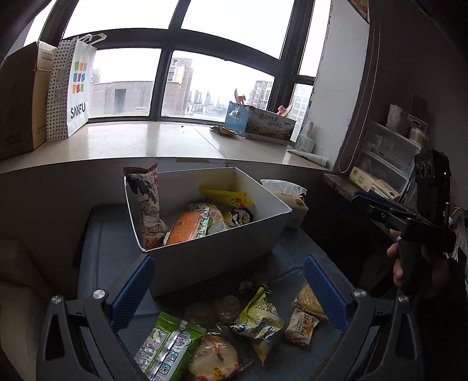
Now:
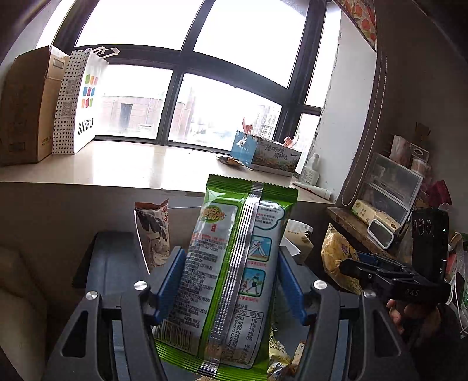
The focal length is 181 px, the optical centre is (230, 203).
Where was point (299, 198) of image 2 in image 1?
[294, 164]
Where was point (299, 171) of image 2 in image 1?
[294, 140]
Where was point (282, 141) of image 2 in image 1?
[276, 110]
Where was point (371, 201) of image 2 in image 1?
[369, 170]
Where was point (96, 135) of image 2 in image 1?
[89, 119]
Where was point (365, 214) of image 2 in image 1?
[363, 182]
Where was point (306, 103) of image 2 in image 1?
[299, 73]
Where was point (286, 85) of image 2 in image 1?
[278, 56]
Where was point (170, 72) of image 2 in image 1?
[159, 50]
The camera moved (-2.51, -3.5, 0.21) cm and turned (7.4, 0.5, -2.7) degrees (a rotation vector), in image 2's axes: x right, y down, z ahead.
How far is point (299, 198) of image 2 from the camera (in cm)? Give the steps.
In image 1: (294, 164)
Lens distortion: small
Corrected for the turn = (294, 164) rotated by (-7.4, -0.5, 2.7) degrees = (292, 191)
Shift in x = 292 - 299 = -7 px, too small to triangulate
Depth by eye: about 65.3 cm
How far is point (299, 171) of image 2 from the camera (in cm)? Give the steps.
In image 1: (294, 140)
Lens distortion: too large to triangulate
Depth by eye: about 102.3 cm
